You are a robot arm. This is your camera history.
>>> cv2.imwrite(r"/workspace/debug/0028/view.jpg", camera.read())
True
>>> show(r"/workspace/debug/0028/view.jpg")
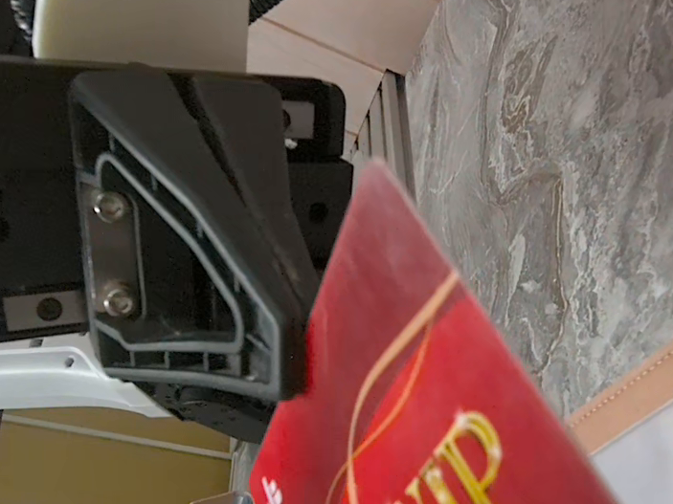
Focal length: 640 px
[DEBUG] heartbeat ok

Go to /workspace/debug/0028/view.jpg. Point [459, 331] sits 6.8 cm from the camera.
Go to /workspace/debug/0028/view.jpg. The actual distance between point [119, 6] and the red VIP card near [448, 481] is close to 13.6 cm.
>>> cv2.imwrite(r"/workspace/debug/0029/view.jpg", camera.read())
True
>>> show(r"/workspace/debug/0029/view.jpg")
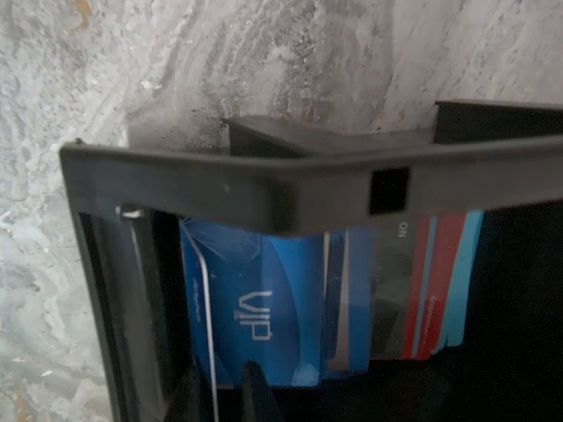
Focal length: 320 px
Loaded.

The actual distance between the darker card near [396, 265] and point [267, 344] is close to 5.9 cm.
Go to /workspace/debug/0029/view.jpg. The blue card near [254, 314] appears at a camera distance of 12.4 cm.
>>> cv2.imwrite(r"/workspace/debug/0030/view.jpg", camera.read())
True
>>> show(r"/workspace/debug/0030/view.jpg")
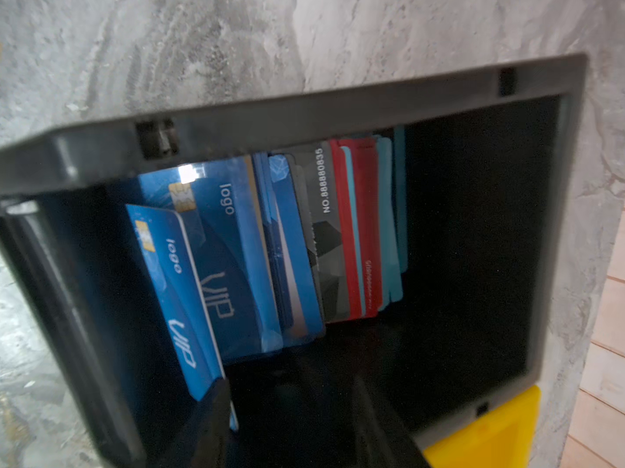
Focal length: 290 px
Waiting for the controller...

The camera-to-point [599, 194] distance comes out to 26.7 cm.
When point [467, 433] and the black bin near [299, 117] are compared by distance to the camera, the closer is the black bin near [299, 117].
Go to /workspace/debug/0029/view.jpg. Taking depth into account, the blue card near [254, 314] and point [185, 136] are 6.8 cm apart.
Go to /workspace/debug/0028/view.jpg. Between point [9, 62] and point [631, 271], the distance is 19.3 cm.
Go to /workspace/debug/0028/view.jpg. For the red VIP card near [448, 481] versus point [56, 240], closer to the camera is the red VIP card near [448, 481].
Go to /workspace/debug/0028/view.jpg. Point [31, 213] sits 15.8 cm from the camera.
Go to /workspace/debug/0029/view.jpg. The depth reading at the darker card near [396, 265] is 14.1 cm.
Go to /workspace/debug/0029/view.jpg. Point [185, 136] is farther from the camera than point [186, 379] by 3.0 cm.
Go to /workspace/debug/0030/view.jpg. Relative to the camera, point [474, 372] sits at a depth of 13.0 cm.
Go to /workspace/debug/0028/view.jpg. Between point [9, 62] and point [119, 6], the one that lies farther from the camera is point [119, 6].
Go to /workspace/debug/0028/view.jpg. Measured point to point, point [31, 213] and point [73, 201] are 0.9 cm apart.
